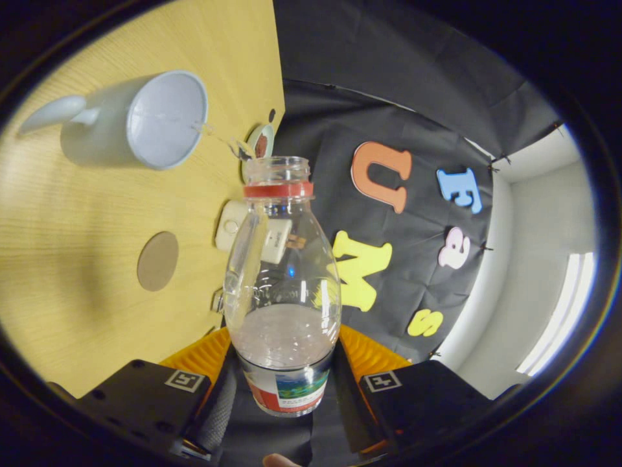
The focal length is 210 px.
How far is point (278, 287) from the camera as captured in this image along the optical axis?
0.288 feet

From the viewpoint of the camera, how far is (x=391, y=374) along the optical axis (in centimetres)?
7.0

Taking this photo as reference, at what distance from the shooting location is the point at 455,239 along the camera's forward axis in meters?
1.00

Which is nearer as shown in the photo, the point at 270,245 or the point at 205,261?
the point at 270,245

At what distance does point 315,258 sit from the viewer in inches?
3.75

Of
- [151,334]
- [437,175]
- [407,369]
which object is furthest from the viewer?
[437,175]

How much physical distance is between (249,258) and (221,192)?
0.48 metres

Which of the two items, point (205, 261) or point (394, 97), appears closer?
point (205, 261)

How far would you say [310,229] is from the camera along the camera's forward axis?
0.319 feet

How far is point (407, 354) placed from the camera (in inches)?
39.04

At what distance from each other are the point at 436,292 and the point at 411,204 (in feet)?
1.86

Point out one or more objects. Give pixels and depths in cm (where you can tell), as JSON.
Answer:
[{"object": "printed label", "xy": [299, 388], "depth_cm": 9.2}, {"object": "thin clear stream", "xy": [239, 152]}]

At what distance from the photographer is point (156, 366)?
5.9 cm

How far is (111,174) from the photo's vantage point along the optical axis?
0.17 meters

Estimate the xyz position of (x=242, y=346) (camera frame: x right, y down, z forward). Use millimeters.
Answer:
(-34, 67, 91)

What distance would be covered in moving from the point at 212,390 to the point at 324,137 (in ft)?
3.21

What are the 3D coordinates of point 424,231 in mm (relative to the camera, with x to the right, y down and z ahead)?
(566, -18, 955)

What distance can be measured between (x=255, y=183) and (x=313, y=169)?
805 millimetres
